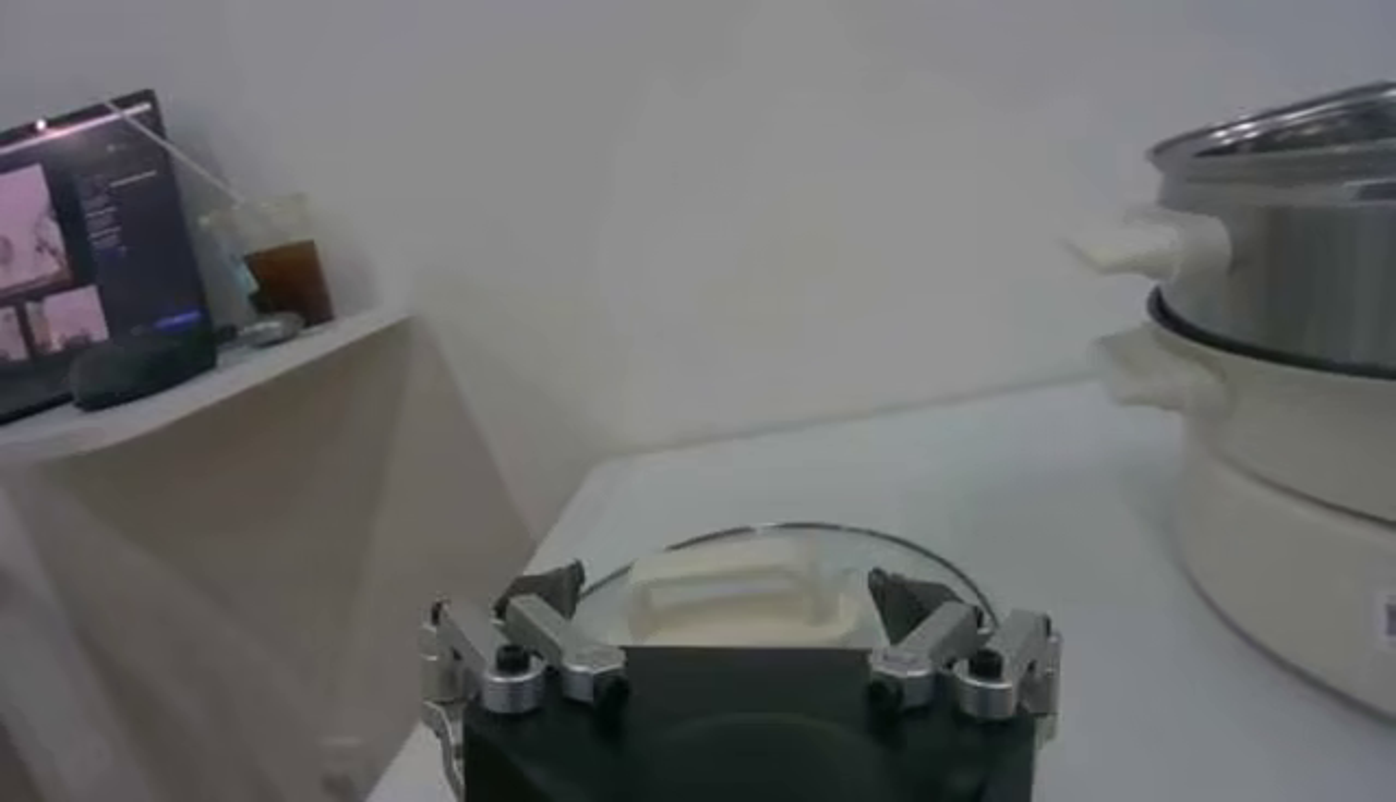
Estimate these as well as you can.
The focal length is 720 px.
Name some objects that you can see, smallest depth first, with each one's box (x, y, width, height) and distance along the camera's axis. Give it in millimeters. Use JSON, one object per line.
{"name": "metal steamer pot", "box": [1069, 83, 327, 296], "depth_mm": 253}
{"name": "white electric cooker", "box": [1071, 83, 325, 634], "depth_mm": 255}
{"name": "white wall shelf", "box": [0, 307, 408, 157], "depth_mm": 468}
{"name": "black computer mouse", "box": [70, 333, 146, 77], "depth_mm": 513}
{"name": "computer monitor", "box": [0, 92, 212, 329], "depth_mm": 744}

